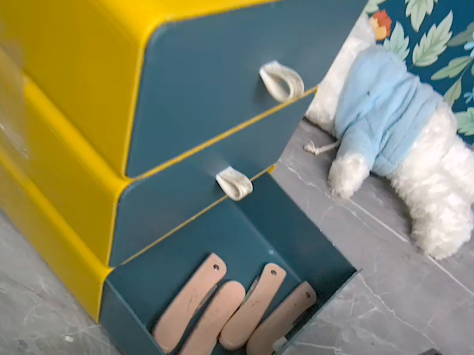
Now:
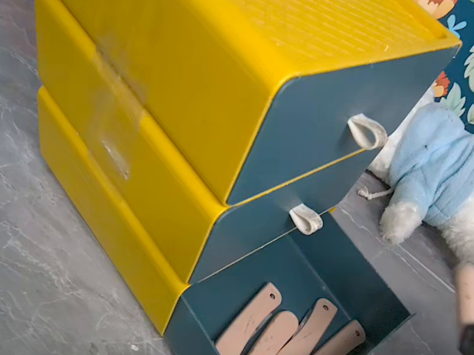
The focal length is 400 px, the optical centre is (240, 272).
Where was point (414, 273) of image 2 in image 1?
[365, 226]
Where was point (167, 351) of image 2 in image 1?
[105, 338]
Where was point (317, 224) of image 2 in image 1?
[246, 188]
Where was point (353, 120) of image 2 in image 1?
[265, 70]
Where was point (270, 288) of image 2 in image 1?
[214, 259]
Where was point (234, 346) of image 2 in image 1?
[176, 324]
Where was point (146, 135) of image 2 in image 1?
[32, 106]
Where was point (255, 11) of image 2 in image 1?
out of view
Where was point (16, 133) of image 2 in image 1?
out of view
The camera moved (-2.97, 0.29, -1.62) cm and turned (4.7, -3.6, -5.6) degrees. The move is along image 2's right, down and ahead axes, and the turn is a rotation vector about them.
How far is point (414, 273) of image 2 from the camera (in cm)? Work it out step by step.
Match in image 1: (365, 226)
Lens distortion: small
Corrected for the turn = (365, 226) rotated by (-4.7, 3.6, 5.6) degrees = (395, 272)
Parallax in x = 395 − 414 = -19 px
Pixels from centre = 395 − 240 = 155 px
Depth = (focal length × move right − pixels from centre × move ahead) ÷ parallax = (400 × (-2.97) − 155 × (-1.62)) ÷ (-19) = (-1188 − (-251.1)) ÷ (-19) = -936.9 ÷ (-19) = 49.3 cm
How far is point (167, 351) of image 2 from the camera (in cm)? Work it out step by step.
Match in image 1: (105, 338)
Lens distortion: small, but non-square pixels can throw off triangulation
Depth by eye ≈ 32.3 cm
